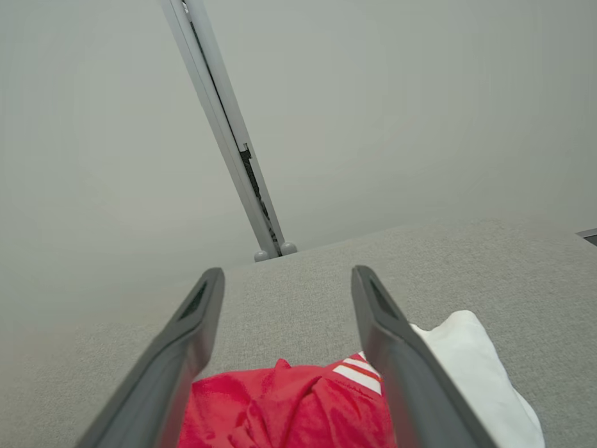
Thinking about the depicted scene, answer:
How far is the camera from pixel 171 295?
0.49 m

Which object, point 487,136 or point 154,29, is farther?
point 487,136

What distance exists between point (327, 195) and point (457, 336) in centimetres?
54.2

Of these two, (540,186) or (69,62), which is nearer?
(69,62)

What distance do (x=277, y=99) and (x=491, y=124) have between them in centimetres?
45.5

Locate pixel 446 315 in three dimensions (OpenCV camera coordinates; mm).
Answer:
(143, 89, 307)

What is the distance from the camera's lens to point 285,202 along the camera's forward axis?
0.77 meters

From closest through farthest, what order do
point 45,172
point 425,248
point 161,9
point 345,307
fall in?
1. point 345,307
2. point 425,248
3. point 161,9
4. point 45,172

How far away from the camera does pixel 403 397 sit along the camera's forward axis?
0.218 ft

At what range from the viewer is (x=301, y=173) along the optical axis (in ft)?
2.43

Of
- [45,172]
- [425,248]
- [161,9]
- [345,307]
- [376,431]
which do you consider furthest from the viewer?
[45,172]

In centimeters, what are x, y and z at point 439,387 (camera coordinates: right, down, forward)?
(3.0, 3.5, 6.6)

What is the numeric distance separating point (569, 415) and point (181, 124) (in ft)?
2.38

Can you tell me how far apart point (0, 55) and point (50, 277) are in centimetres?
53.5

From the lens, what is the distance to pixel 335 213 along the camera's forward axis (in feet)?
2.58

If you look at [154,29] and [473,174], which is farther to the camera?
[473,174]

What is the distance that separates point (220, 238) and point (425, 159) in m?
0.52

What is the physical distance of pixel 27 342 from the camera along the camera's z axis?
47.7 cm

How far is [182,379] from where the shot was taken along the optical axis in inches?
2.68

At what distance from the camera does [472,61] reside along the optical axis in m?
0.65

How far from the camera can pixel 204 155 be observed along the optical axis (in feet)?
2.32

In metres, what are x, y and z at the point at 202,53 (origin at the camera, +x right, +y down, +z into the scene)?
(-0.189, -0.335, 0.637)

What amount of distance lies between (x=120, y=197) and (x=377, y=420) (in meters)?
0.75
